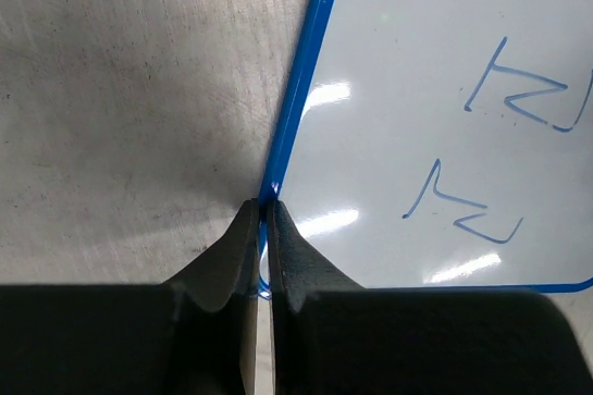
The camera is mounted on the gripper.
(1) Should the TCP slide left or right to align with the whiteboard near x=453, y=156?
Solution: right
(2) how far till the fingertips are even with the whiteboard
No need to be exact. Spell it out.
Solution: twenty-one millimetres
